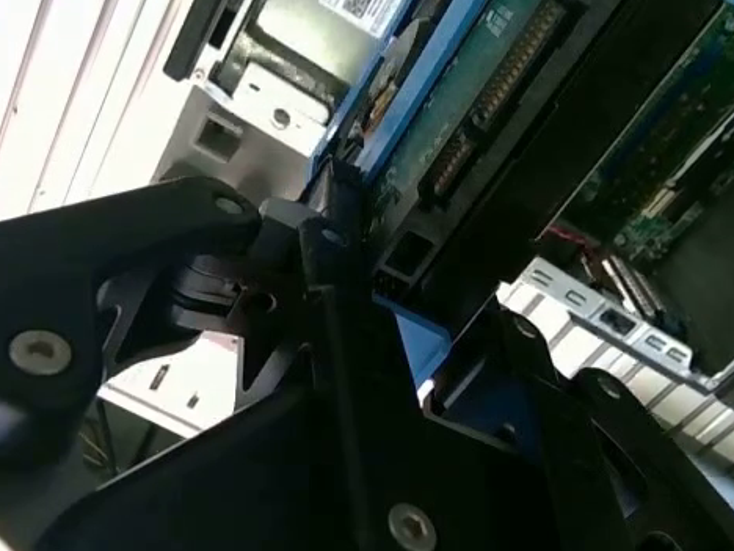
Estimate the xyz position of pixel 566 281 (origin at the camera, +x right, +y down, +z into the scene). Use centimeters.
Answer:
(10.2, 0.3, 31.9)

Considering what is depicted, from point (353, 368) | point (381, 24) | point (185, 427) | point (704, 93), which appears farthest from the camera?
point (185, 427)

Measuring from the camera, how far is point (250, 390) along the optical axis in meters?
0.107

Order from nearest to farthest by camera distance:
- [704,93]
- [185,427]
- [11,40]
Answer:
[704,93]
[11,40]
[185,427]

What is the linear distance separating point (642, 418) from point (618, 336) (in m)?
0.232

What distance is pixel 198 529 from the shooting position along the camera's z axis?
63mm

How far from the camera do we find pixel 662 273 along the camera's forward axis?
0.472m

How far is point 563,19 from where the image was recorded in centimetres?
10.6

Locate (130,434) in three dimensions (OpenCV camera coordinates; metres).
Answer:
(-0.614, 0.412, 1.612)

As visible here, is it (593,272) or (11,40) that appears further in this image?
(11,40)

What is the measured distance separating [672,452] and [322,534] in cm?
7.5

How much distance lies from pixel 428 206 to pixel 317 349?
44mm

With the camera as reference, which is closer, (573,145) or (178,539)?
(178,539)

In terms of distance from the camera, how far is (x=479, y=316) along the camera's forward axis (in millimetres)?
134

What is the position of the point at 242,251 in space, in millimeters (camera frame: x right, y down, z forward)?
(-23, -4, 115)

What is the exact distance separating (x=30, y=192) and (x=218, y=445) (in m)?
0.511

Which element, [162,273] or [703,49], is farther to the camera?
[703,49]

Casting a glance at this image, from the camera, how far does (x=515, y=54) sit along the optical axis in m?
0.111

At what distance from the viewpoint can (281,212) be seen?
0.125 meters

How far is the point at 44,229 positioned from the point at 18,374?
0.027 meters

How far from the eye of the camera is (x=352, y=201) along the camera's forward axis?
144mm

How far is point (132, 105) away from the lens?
46.2cm

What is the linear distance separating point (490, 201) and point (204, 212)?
0.175 ft
